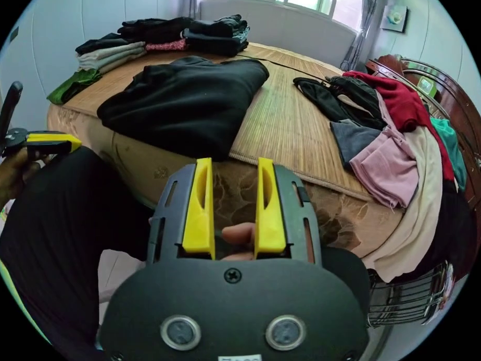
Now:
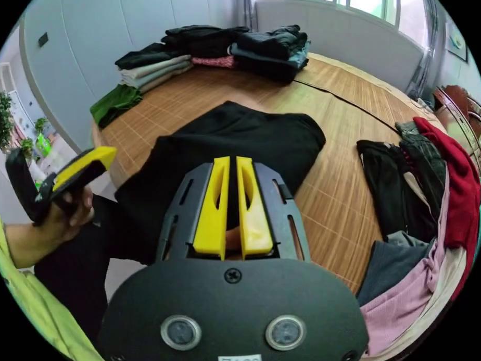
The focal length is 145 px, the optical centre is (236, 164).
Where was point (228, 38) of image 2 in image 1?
[181, 25]
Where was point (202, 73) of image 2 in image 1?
[154, 57]
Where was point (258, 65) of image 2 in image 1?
[207, 45]
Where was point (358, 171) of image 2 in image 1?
[298, 95]
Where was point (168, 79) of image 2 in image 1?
[124, 63]
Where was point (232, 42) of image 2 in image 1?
[184, 28]
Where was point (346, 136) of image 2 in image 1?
[284, 80]
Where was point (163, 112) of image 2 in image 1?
[128, 77]
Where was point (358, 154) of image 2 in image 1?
[296, 86]
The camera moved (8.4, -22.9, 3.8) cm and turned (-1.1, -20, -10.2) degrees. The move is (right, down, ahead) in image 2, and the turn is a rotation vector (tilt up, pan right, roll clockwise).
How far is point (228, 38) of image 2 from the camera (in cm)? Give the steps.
Same point in image 1: (181, 25)
Lens distortion: too large to triangulate
Depth by eye ≈ 60.8 cm
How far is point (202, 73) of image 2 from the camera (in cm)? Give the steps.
Same point in image 1: (154, 57)
Lens distortion: too large to triangulate
Depth by eye ≈ 76.1 cm
